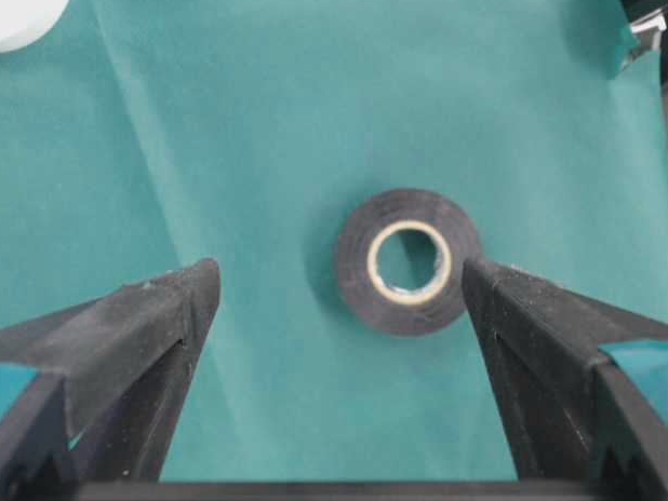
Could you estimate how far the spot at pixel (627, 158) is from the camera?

32.1 cm

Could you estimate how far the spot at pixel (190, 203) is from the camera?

31.9 cm

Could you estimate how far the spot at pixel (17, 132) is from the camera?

31.4 cm

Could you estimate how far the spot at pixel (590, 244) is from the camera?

32.5 cm

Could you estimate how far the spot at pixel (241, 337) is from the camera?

32.4 cm

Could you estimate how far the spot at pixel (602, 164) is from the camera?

32.2 cm

